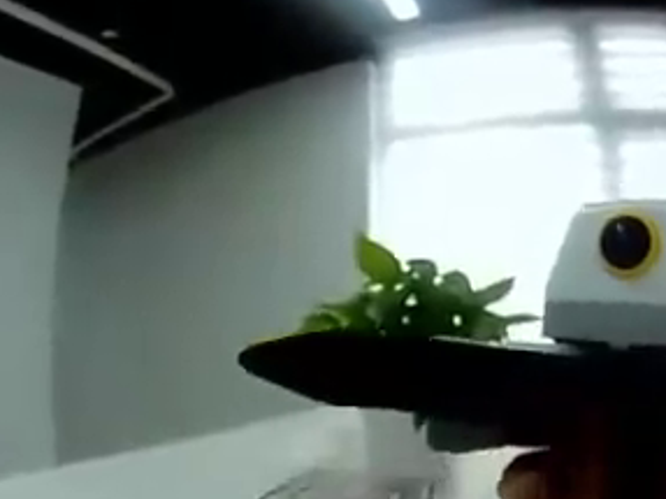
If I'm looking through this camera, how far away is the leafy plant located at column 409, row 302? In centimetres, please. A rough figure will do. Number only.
73
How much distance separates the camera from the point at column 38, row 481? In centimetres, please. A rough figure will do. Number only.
64
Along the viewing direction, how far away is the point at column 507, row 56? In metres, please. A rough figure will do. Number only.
2.38
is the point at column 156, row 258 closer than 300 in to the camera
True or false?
True.
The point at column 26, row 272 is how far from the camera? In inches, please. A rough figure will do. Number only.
88
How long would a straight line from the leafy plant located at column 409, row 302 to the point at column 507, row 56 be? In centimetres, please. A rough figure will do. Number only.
215
